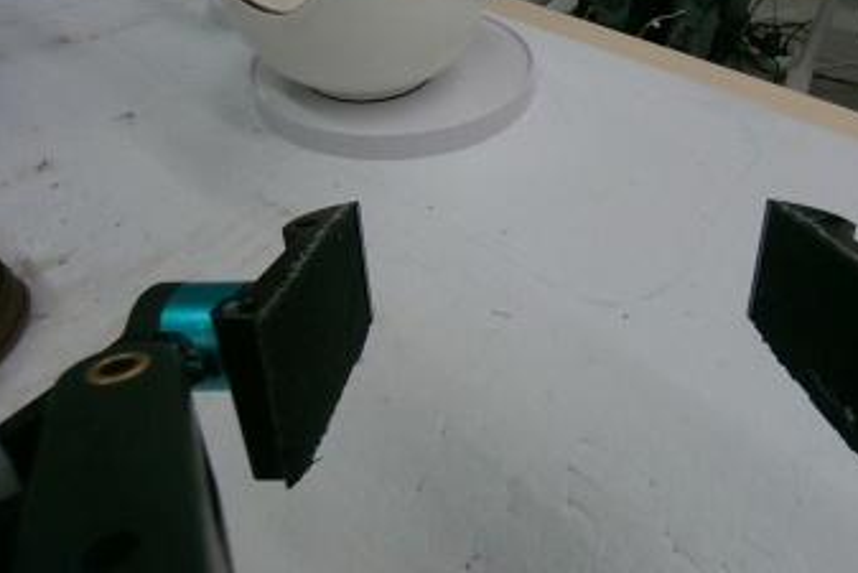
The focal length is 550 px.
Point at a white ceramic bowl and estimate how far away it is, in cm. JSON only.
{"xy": [352, 26], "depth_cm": 24.1}
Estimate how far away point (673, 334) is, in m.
0.211
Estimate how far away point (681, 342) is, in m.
0.209
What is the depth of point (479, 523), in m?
0.161
